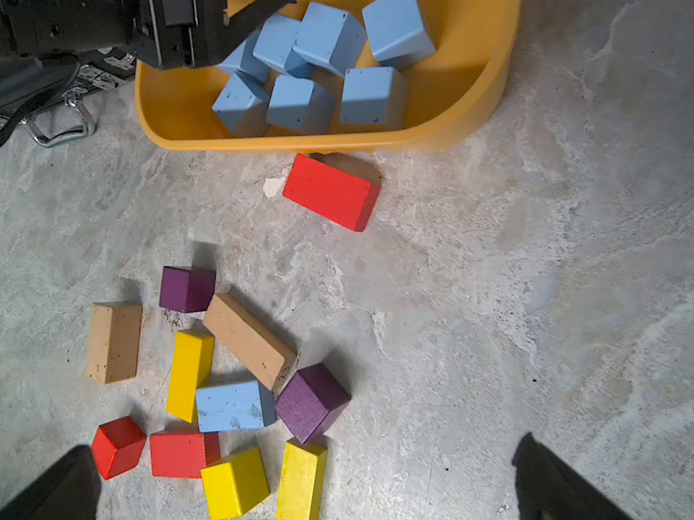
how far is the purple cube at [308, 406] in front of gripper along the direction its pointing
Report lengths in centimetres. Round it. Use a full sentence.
Ignoring sideways offset, the purple cube at [308, 406] is ahead of the fingertips along the tool axis by 11 cm.
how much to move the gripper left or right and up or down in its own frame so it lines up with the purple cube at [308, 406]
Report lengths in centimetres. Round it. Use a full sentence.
Aligning the claw with the purple cube at [308, 406] in the gripper's own frame takes 1 cm to the right and 11 cm down.
